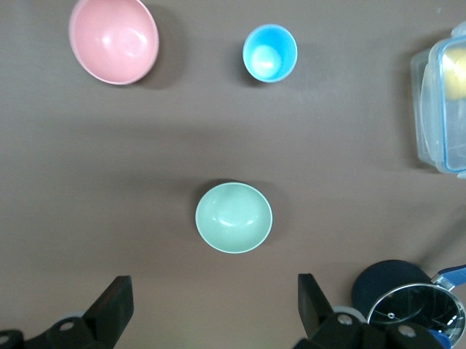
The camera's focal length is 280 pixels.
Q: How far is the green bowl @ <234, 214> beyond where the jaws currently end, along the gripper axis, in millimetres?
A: roughly 374 mm
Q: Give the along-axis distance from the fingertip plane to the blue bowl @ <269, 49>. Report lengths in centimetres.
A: roughly 32.3 cm
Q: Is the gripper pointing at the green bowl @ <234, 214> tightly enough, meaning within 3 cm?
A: no
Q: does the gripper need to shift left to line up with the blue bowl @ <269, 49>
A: no
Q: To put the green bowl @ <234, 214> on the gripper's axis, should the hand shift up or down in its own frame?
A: down
